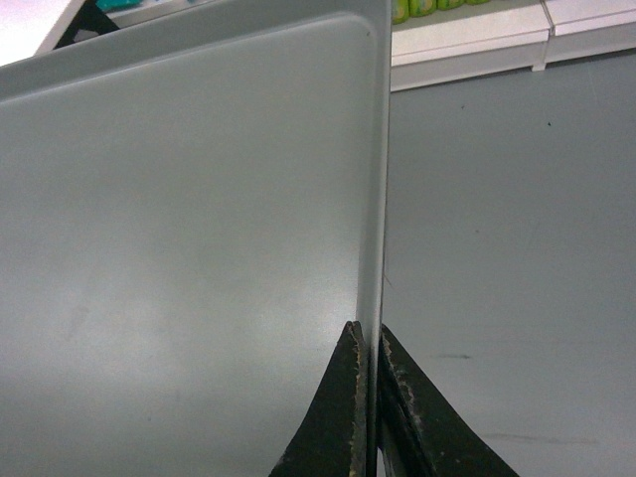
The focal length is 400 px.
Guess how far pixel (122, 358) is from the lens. 126 mm
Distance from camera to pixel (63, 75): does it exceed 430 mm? nope
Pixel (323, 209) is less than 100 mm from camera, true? nope
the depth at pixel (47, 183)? 185 mm
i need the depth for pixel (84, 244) 157 mm
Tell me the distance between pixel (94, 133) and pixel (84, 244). 65 mm
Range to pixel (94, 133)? 190 mm
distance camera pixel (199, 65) 187 mm
